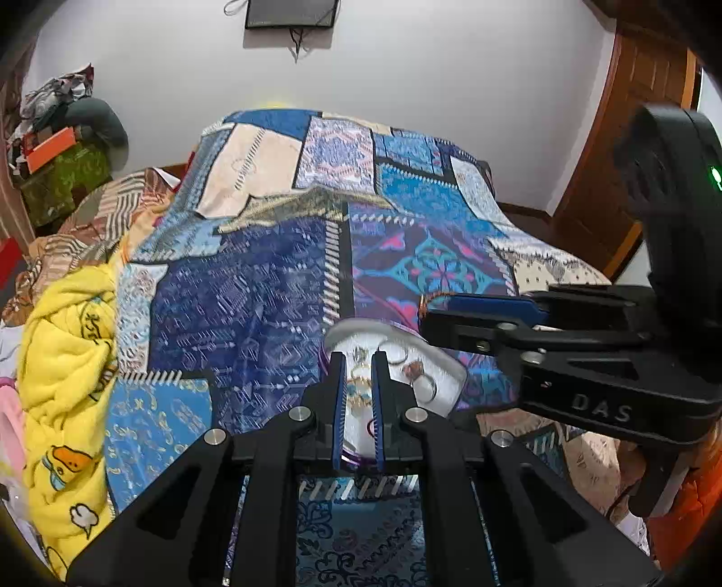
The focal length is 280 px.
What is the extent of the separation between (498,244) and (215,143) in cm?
56.8

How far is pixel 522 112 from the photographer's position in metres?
1.261

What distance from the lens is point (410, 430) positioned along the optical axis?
0.073 m

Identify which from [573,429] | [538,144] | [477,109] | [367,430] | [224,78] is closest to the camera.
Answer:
[367,430]

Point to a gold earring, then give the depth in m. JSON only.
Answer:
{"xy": [358, 382], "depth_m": 0.166}

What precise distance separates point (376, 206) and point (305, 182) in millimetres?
216

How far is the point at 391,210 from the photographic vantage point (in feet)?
1.174

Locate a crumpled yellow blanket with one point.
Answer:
(63, 357)

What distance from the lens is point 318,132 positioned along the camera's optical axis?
0.609 metres

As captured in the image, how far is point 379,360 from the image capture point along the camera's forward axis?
0.372 feet

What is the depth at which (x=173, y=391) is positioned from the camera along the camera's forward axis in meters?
0.193

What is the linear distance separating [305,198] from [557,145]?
2.049 m

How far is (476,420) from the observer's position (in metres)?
0.181

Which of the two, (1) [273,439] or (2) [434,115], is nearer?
(1) [273,439]

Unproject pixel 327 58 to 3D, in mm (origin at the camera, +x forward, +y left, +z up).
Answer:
(957, 165, 1096)

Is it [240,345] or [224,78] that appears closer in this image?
[240,345]

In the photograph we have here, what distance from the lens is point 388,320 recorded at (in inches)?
9.11

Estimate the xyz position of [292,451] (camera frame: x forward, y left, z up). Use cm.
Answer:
(6.4, 1.9, -4.3)

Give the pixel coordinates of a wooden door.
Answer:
[602,173]

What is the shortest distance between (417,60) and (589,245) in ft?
5.450
